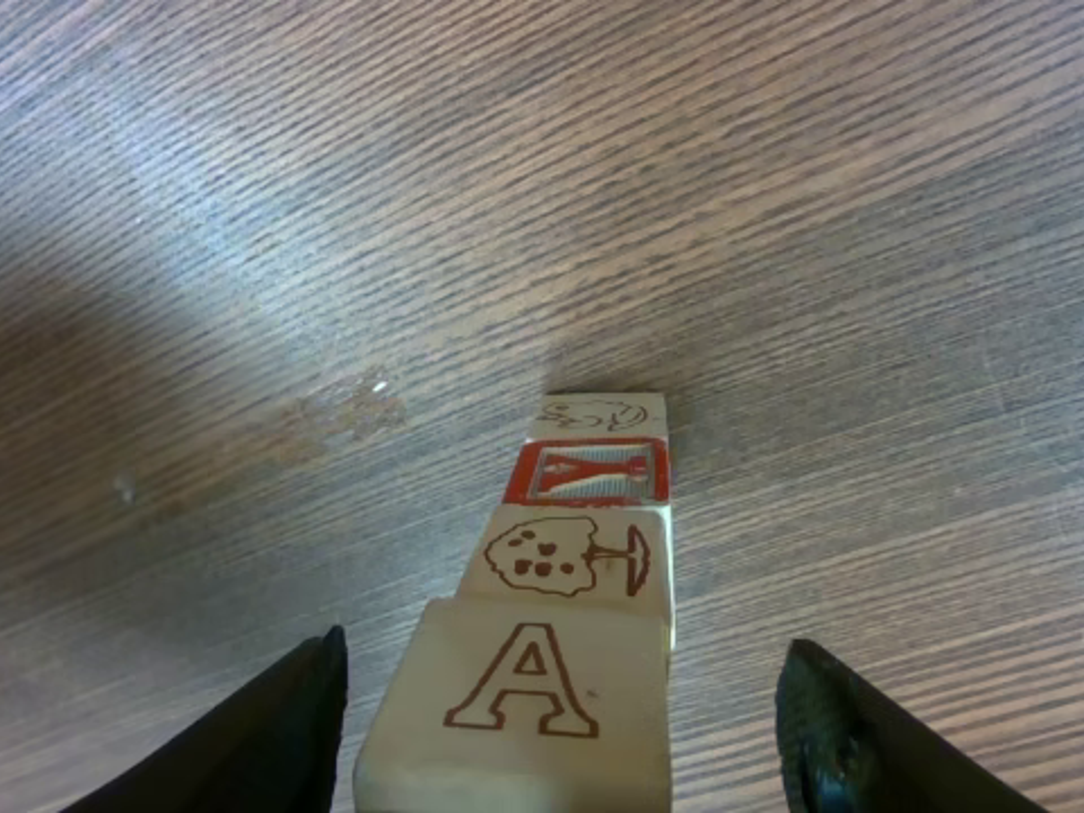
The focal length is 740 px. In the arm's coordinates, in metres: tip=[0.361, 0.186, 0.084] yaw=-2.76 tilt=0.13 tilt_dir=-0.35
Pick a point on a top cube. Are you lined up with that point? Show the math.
Top cube: pixel (581, 416)
Where the gripper would land: (599, 417)
Offset right in the image ≈ -0.003 m
Offset up in the image ≈ 0.007 m
Image right, in the arm's axes = (cos(yaw), sin(yaw)) = (cos(-2.76), sin(-2.76)) = (-0.928, -0.372)
Image up, in the arm's axes = (-sin(yaw), cos(yaw)) = (0.372, -0.928)
Move = offset right × image right + offset up × image up = -0.003 × (-0.928, -0.372) + 0.007 × (0.372, -0.928) = (0.005, -0.005) m
New position = tip + move = (0.361, 0.186) + (0.005, -0.005) = (0.366, 0.181) m
Distance to move = √(0.005² + (-0.005)²) = 0.007 m
Lined up (within 0.02 m)? 0.007 < 0.02, so yes
